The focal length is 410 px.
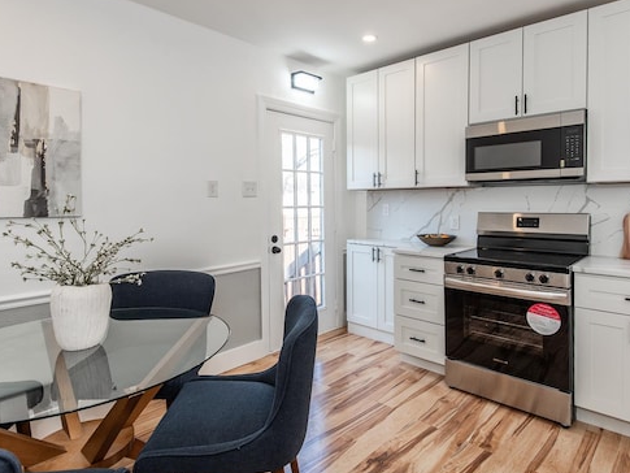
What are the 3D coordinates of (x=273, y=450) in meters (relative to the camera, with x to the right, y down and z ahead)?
(-0.13, 0.71, 1.38)

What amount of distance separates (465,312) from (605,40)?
1.89 metres

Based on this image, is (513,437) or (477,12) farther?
(477,12)

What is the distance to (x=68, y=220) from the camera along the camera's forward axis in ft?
8.09

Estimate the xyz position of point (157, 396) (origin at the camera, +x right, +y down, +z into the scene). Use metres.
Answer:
(-0.81, 0.83, 2.20)

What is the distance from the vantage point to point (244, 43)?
3300 mm

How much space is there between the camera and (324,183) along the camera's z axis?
396 centimetres

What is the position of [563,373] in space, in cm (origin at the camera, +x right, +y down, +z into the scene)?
(143, 79, 225)

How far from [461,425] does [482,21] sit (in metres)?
2.69

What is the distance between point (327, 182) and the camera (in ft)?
13.1

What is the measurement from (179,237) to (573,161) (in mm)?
2653

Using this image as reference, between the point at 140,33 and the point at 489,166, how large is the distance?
98.5 inches

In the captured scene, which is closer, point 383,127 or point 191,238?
point 191,238

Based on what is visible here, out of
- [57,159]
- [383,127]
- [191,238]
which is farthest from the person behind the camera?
[383,127]

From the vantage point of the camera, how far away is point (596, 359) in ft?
7.19

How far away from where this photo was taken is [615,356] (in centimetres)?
213

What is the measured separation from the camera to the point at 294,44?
11.0 feet

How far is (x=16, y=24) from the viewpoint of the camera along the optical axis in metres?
2.29

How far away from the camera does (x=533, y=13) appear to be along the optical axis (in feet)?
8.78

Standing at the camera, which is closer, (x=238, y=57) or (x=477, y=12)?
(x=477, y=12)

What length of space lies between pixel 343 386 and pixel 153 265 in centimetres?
154

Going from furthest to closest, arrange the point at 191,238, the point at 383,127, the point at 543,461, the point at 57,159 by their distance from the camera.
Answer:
1. the point at 383,127
2. the point at 191,238
3. the point at 57,159
4. the point at 543,461

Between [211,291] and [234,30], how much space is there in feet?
6.43
